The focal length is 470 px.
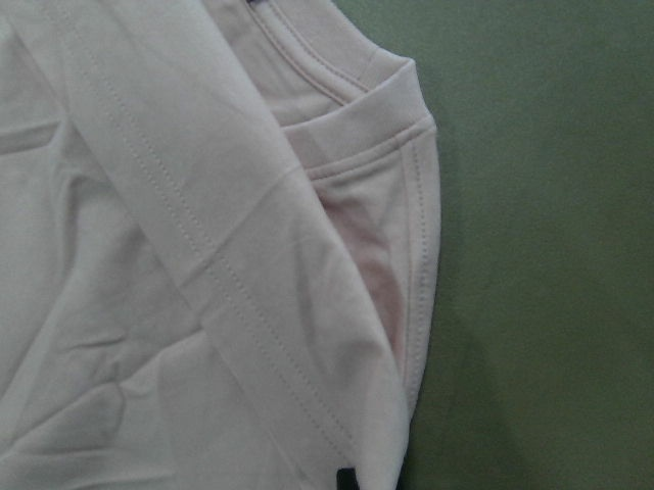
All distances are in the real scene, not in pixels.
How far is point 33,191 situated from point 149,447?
0.320 feet

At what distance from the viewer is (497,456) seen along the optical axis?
5.82 inches

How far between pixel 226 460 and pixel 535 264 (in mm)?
119

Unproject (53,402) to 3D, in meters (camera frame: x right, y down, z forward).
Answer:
(-0.094, 0.054, 0.161)

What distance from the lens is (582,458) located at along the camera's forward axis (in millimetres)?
145

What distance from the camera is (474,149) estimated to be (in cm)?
15.5

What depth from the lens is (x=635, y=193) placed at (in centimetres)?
15.0

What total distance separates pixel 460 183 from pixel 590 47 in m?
0.061

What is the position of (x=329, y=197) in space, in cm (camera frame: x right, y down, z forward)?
(0.0, -1.5, 15.8)

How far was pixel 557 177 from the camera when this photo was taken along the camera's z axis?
0.500 ft

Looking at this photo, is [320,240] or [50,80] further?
[50,80]

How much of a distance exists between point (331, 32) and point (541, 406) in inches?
5.53

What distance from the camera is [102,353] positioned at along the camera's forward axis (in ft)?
0.529

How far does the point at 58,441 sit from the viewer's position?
16.0 cm

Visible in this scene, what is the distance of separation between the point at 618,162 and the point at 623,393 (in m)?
0.073

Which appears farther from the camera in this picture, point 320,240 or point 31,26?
point 31,26

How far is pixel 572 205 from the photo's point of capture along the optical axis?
5.95 inches

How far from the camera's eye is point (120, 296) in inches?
6.38

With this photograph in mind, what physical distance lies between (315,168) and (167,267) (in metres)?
0.059

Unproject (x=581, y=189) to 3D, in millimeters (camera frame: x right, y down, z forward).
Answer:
(81, -17, 151)
